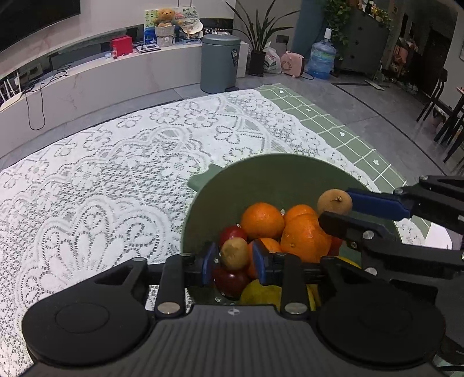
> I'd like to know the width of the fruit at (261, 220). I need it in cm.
4
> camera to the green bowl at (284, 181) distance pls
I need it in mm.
226
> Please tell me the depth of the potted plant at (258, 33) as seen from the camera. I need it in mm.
1417
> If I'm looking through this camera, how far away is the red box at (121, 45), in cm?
102
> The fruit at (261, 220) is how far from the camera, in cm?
21
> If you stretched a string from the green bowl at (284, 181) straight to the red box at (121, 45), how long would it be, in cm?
147
